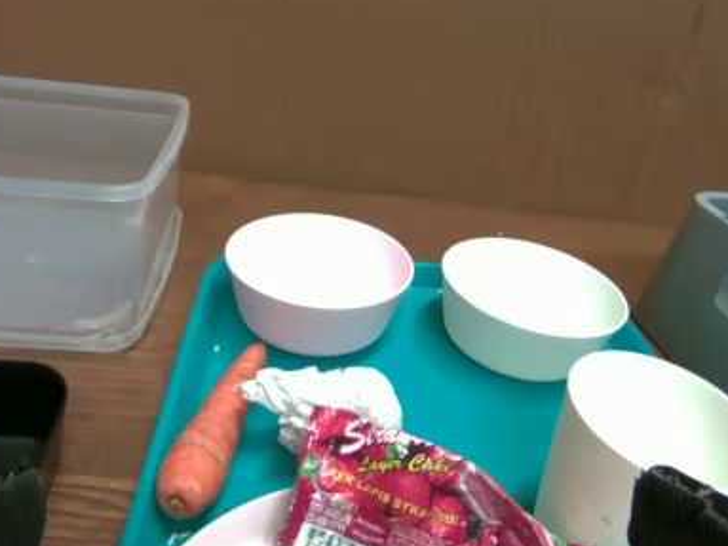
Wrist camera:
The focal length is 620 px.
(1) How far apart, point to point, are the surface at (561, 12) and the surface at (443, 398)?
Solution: roughly 372 mm
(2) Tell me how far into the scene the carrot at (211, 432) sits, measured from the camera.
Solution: roughly 279 mm
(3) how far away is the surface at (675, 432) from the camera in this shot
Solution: roughly 260 mm
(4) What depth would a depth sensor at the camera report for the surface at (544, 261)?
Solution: roughly 444 mm
